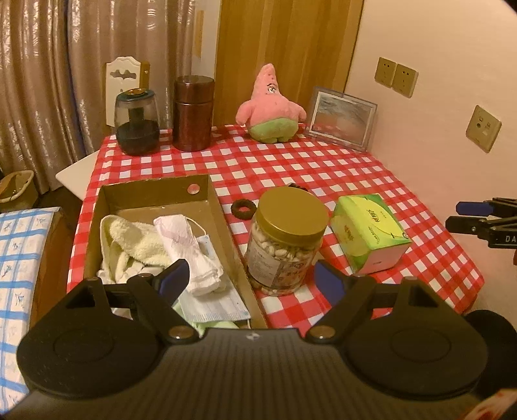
What's the actual width across the gold-lidded jar at (290, 222), in cm? Reply in plain English.
Edge to edge, the gold-lidded jar at (290, 222) spans 9.0 cm.
Please tell me how long the gold-lidded jar at (290, 222) is. In cm, please. Reply in plain English.
Physically, the gold-lidded jar at (290, 222) is about 16.0 cm in length.
Which is nearer to us in this shot, the gold-lidded jar at (290, 222) or the pink starfish plush? Reply in plain English.
The gold-lidded jar at (290, 222) and the pink starfish plush differ in depth, and the closer of them is the gold-lidded jar.
